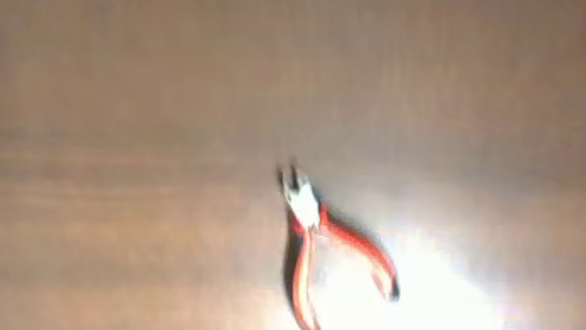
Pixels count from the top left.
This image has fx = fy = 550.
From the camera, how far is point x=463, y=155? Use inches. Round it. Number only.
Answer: 14
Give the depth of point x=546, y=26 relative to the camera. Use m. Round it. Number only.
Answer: 0.34
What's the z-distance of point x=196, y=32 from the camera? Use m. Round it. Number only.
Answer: 0.31
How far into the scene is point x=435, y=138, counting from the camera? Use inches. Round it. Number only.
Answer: 14
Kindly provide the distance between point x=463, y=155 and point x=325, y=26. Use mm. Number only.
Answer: 119
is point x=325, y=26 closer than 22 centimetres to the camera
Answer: No
